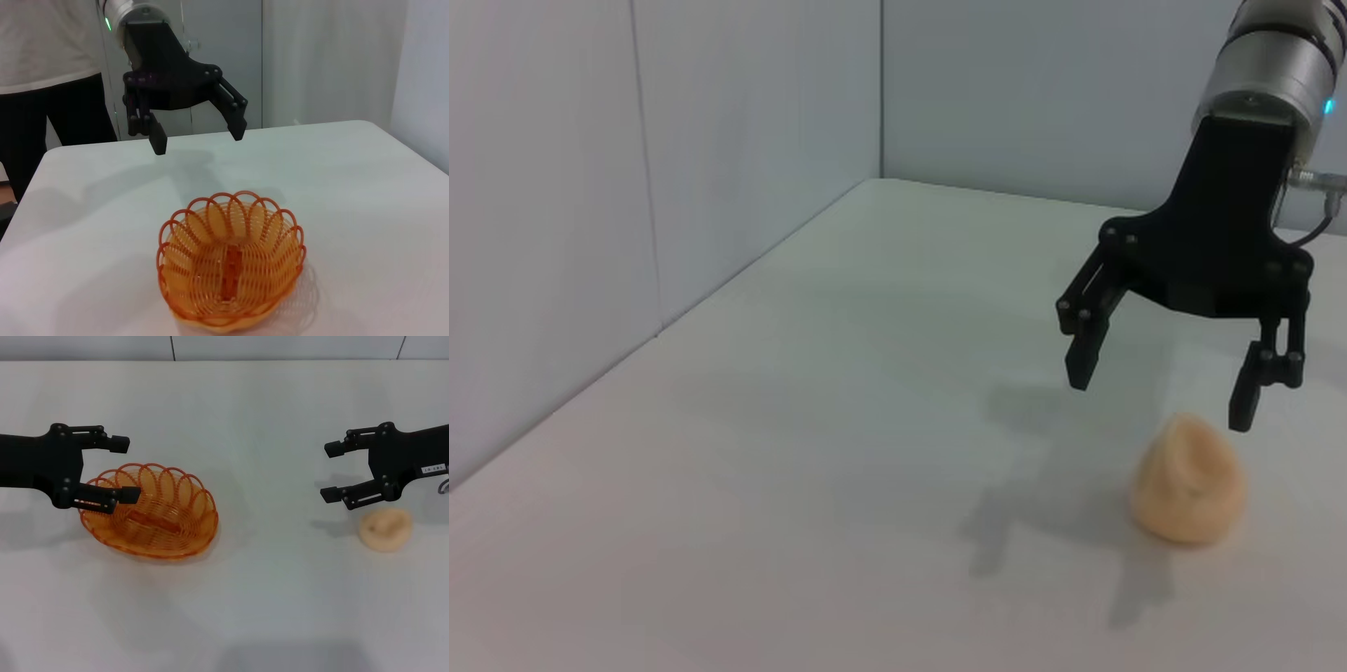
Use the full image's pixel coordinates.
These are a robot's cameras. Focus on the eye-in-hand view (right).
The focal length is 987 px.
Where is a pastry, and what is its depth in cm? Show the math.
Pixel: (1188, 484)
Endpoints: (1143, 460), (1243, 509)
Size in pixels = sqrt((1243 - 1143)**2 + (509 - 460)**2) = 111 px
Real size ~ 5.4 cm
Depth = focal length * real size / size in pixels = 987 * 5.4 / 111 = 48.0 cm
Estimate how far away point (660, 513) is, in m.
0.49
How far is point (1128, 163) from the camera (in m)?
0.92
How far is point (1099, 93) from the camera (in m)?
0.90
